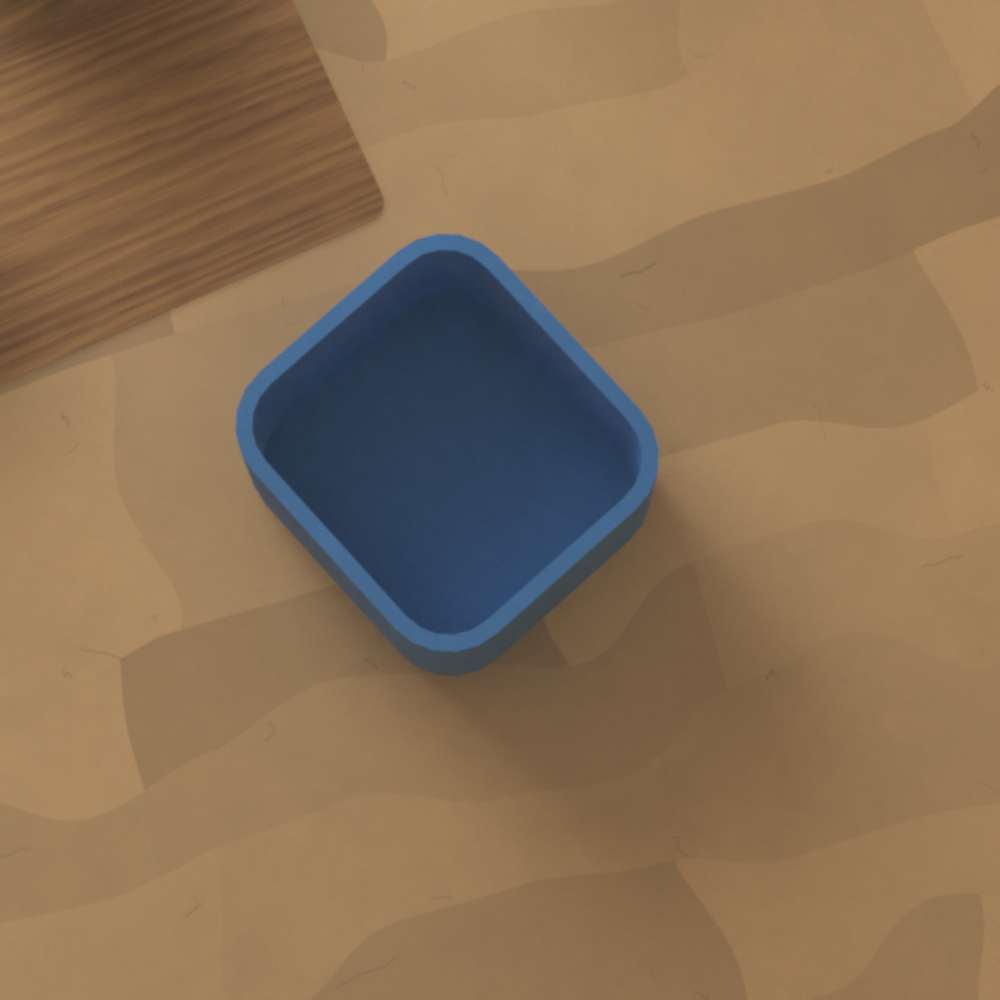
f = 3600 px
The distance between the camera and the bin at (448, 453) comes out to 1.43 metres.
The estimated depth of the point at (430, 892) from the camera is 1.40 metres.
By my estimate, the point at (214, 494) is 1.43 metres from the camera.
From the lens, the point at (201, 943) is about 1.40 metres away.
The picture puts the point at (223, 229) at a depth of 1.44 metres.
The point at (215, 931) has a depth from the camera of 1.40 metres.
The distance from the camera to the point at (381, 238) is 1.44 metres.
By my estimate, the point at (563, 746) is 1.41 metres from the camera.
